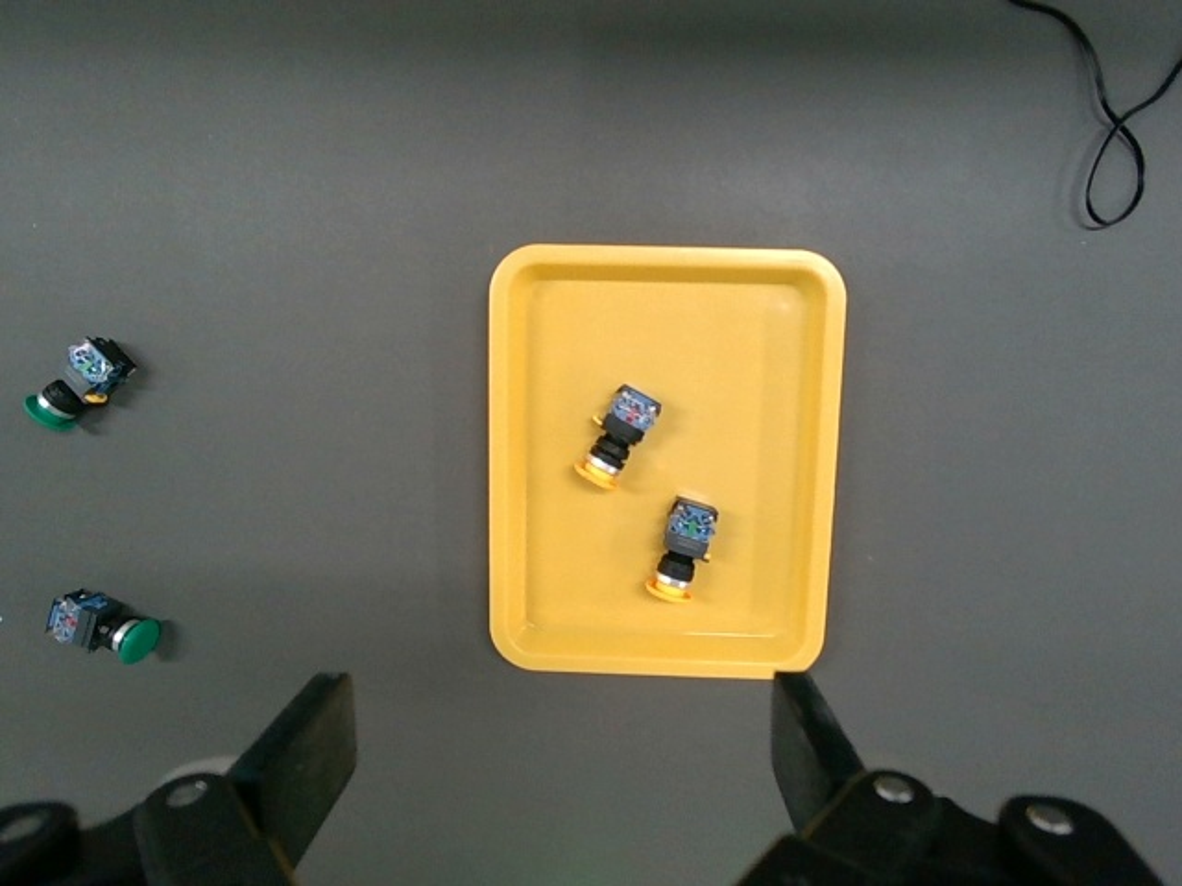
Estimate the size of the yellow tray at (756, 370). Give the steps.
True size ≈ 33.2 cm
Opposite edges: (658, 674), (668, 248)
Apparent size = sqrt((668 - 658)^2 + (674 - 248)^2) = 426 px
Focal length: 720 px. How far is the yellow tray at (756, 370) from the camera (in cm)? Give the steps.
Depth = focal length * true size / apparent size = 720 * 33.2 / 426 = 56.1 cm
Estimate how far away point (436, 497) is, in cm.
59.1
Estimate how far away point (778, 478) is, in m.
0.572
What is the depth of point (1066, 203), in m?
0.534
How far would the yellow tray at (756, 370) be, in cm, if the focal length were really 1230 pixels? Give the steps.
Depth = focal length * true size / apparent size = 1230 * 33.2 / 426 = 95.9 cm
